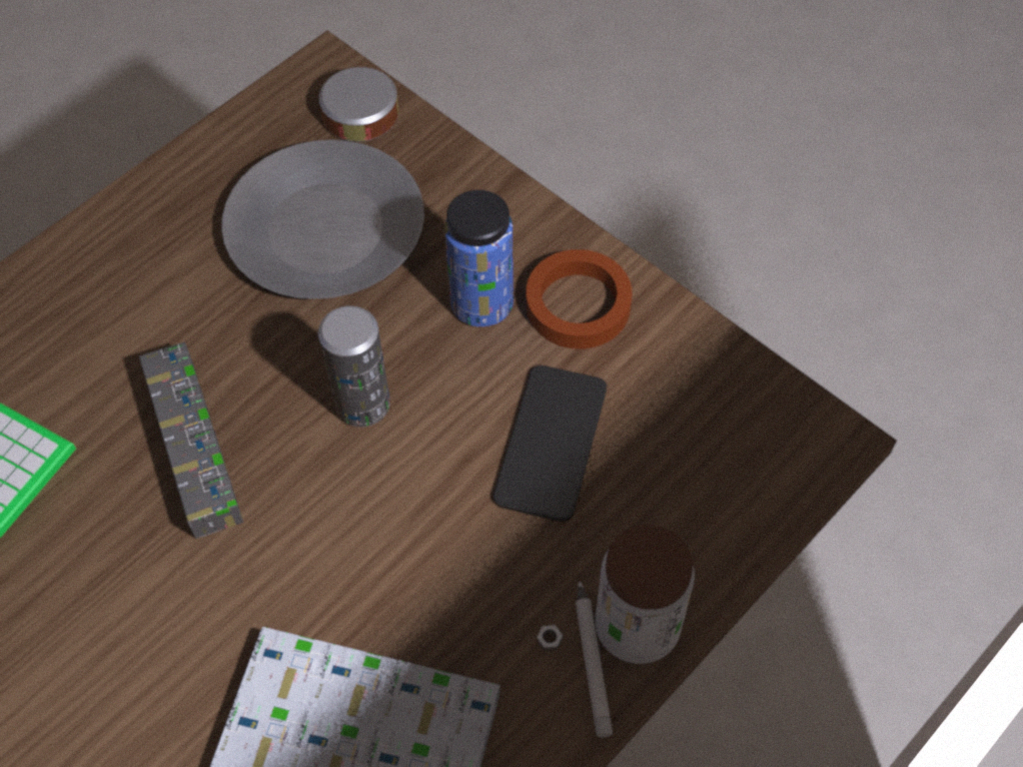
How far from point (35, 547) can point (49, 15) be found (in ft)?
5.773

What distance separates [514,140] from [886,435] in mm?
1356

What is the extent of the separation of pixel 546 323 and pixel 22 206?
4.760 ft

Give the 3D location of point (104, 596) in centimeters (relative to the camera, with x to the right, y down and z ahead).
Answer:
(-36.3, 19.0, 120.3)

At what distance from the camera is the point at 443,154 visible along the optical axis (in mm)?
1471

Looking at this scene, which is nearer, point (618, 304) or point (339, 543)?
point (339, 543)

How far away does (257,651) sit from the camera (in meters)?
1.152

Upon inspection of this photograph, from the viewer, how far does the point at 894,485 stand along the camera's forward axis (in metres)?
2.113

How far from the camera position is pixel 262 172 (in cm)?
143.4

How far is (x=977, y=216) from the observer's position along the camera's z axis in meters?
2.391

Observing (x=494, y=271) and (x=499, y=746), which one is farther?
(x=494, y=271)

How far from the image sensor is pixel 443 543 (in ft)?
4.028

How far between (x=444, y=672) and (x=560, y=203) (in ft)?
1.762

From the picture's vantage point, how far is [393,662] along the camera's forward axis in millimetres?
1146

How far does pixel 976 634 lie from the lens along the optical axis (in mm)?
1984

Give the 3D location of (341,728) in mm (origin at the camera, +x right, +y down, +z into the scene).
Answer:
(-141, 286, 1117)

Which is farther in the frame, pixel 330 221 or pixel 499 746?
pixel 330 221
